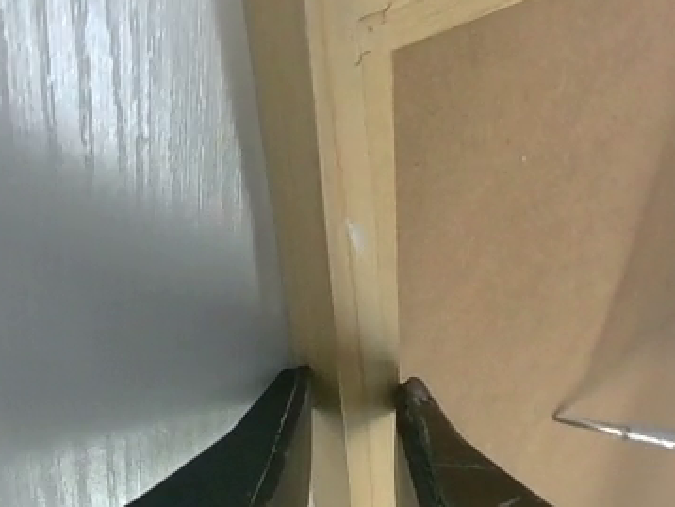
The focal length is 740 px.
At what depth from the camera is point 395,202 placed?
0.446ft

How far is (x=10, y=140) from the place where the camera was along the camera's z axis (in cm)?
9.3

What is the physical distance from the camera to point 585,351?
0.737 feet

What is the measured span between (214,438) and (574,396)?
0.14m

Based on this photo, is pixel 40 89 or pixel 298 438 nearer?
pixel 40 89

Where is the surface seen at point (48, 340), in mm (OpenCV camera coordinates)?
(-43, 13, 108)

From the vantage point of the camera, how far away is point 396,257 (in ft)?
0.47

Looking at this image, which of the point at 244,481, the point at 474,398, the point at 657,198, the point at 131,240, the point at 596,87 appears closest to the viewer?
the point at 244,481

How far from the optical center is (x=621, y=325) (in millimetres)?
235

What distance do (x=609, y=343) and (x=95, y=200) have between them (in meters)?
0.18

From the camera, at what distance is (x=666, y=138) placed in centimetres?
20.2

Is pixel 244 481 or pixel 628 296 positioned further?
pixel 628 296

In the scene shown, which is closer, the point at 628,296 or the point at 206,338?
the point at 206,338

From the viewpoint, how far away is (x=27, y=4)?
88 mm

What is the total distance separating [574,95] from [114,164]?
0.10 meters

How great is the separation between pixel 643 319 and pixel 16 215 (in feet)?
0.69

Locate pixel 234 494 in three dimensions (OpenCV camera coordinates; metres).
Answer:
(-0.012, 0.028, 0.085)

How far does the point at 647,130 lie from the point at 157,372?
141 mm

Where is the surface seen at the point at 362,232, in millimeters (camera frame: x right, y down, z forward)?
(4, -3, 123)

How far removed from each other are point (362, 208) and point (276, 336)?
0.03m

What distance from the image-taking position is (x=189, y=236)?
0.12 m

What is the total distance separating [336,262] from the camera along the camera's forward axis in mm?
121

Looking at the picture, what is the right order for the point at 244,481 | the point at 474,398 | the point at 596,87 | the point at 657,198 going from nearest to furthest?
the point at 244,481 → the point at 596,87 → the point at 474,398 → the point at 657,198
